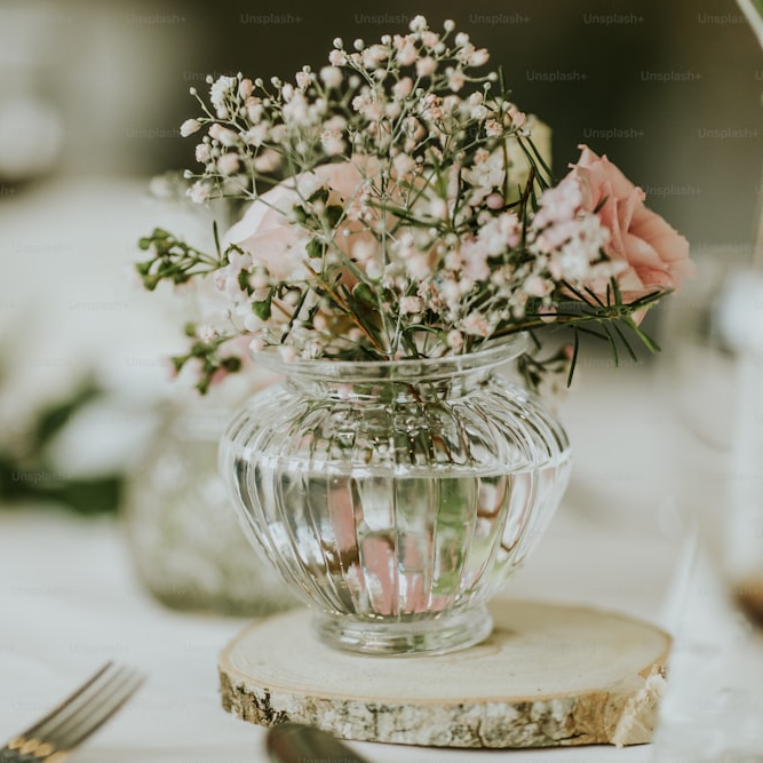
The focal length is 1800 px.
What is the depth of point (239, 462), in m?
0.56
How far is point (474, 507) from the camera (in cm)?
53.6
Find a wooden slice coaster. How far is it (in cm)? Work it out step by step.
Pixel: (466, 685)
Opposite edges: (222, 685), (665, 682)
Apparent size = √((665 - 222)² + (685 - 682)²) = 443 px
True size ≈ 13.2 cm
Distance = focal length · true size / apparent size = 1800 · 13.2 / 443 = 53.6 cm
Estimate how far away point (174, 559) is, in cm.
67.6
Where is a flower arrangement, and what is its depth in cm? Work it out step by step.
Pixel: (407, 217)
Opposite edges: (142, 240), (686, 245)
Apparent size = √((686 - 142)² + (245 - 240)²) = 544 px
True size ≈ 15.8 cm
Distance = focal length · true size / apparent size = 1800 · 15.8 / 544 = 52.3 cm
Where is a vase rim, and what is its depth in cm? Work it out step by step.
Pixel: (402, 365)
Opposite edges: (262, 365), (530, 347)
Apparent size = √((530 - 262)² + (365 - 347)²) = 269 px
True size ≈ 7.9 cm
Distance = focal length · true size / apparent size = 1800 · 7.9 / 269 = 52.9 cm
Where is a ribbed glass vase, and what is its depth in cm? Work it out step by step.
Pixel: (396, 491)
Opposite edges: (231, 487), (561, 494)
Apparent size = √((561 - 231)² + (494 - 487)²) = 330 px
True size ≈ 9.9 cm
Distance = focal length · true size / apparent size = 1800 · 9.9 / 330 = 54.0 cm
